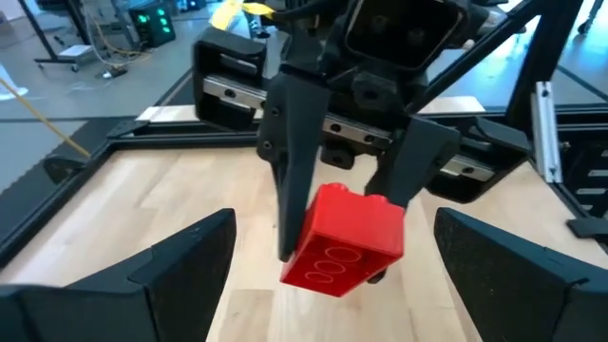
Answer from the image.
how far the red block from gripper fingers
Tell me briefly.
0.9 centimetres, roughly.
